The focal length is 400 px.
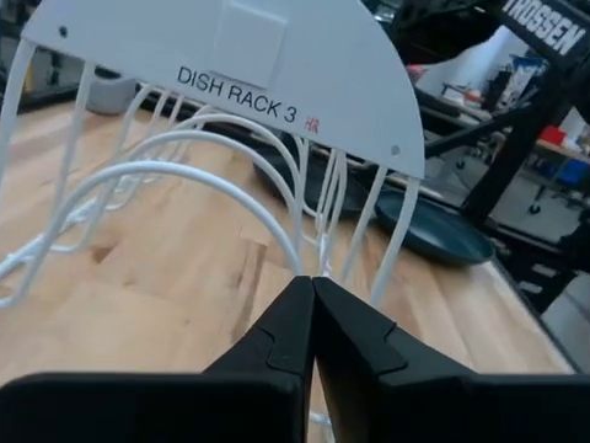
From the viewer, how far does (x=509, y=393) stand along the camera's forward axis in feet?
0.11

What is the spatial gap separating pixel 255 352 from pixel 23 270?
0.29 m

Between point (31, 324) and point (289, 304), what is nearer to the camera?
point (289, 304)

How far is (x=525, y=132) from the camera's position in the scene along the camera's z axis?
2.245 ft

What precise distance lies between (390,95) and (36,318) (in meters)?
0.26

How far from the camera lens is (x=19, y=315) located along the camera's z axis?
25.0 cm

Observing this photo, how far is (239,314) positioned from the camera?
328 mm

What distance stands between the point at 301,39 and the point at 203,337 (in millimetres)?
222

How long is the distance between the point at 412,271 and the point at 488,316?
103 millimetres

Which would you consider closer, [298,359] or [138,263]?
[298,359]

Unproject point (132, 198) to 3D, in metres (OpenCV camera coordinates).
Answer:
(-0.177, -0.025, 0.422)

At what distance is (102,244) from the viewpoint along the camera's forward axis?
1.121 ft

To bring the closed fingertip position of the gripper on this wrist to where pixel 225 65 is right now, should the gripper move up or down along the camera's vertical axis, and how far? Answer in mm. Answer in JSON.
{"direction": "up", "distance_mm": 76}

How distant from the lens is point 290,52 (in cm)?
14.7

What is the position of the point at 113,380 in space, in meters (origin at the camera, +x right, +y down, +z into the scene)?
(-0.016, 0.014, 0.033)

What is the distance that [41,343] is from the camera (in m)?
0.24

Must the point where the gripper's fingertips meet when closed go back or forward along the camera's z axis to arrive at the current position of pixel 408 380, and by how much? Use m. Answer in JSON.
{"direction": "back", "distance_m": 0.055}

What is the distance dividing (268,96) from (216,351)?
202 mm

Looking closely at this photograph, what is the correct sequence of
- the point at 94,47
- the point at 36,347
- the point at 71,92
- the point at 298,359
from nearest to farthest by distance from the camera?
the point at 298,359
the point at 94,47
the point at 36,347
the point at 71,92

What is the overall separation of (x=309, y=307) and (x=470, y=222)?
0.73 m

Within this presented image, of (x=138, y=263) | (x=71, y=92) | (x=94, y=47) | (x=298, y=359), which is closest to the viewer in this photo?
(x=298, y=359)

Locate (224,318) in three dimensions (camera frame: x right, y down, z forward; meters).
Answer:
(-0.058, 0.078, 0.319)

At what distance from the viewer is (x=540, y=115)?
0.67 m

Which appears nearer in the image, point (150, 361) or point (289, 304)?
point (289, 304)

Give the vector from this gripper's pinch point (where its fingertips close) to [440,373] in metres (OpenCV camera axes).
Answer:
(0.016, 0.002, -0.052)

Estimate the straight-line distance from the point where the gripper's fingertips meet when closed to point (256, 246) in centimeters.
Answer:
32.7

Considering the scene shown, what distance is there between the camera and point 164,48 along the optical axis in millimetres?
139
